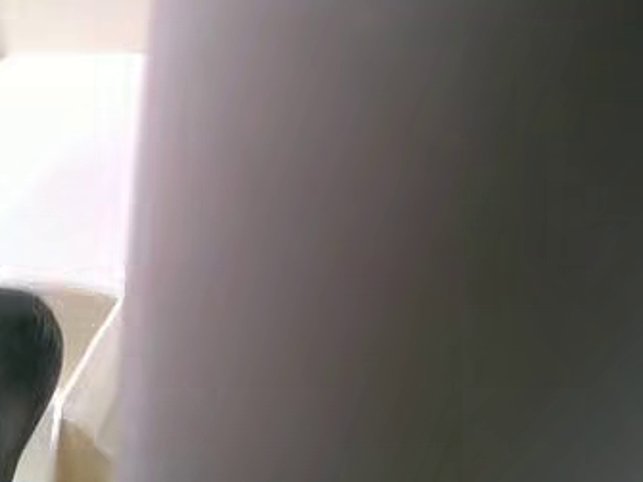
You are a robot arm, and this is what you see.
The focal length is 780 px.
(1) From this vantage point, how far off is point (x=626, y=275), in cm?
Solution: 7.1 cm
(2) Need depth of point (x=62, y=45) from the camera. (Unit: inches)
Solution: 10.5 in
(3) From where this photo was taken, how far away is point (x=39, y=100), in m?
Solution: 0.239 m
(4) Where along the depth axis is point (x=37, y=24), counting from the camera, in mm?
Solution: 266 mm
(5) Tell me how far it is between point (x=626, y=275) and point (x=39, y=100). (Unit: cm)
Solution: 20.9 cm
